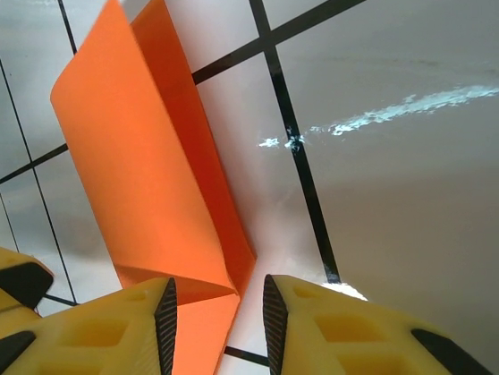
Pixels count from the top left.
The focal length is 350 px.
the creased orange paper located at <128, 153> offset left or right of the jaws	3.4 centimetres to the left
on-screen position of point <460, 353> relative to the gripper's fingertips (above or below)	below
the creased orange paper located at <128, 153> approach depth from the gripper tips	5.2 centimetres
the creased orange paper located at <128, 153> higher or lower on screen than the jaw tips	higher
